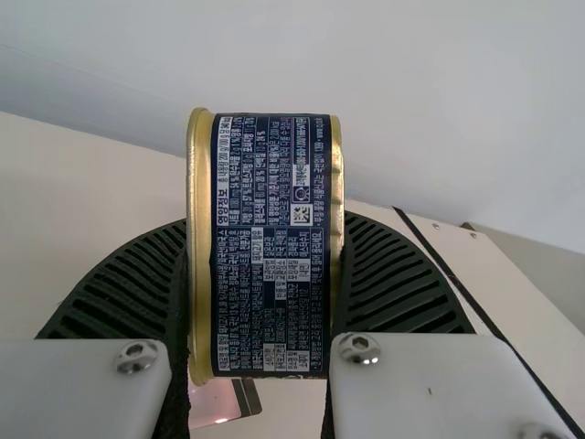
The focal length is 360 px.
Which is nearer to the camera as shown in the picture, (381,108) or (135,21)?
(135,21)

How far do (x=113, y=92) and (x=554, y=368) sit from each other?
0.633m

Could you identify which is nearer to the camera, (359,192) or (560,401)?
(560,401)

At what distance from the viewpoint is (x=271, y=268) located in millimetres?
104

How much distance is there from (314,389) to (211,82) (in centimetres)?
31.3

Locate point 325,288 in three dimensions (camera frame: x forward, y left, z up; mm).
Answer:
(105, -10, -22)

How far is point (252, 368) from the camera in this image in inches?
4.15

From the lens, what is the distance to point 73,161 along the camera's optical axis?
0.284 metres

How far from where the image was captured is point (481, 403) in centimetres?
5.7

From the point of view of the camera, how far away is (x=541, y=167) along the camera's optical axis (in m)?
0.732

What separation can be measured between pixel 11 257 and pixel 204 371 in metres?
0.170

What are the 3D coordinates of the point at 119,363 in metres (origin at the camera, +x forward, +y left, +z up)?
(0.063, 0.031, -0.027)

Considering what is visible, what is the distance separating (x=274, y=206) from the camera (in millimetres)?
104

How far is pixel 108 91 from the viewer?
34.6 centimetres

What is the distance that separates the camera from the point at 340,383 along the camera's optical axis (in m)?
0.060

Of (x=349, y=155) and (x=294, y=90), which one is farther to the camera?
(x=349, y=155)

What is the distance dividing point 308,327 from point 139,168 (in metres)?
0.271
